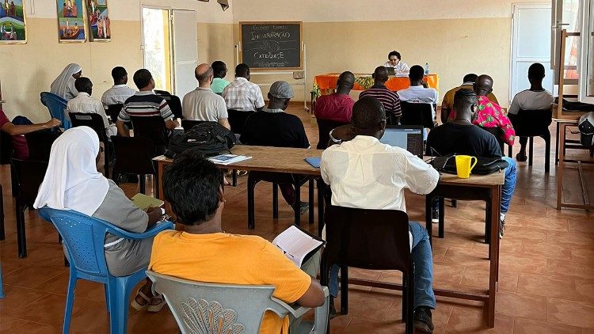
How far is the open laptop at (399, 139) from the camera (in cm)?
381.1
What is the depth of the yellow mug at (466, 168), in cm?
334.6
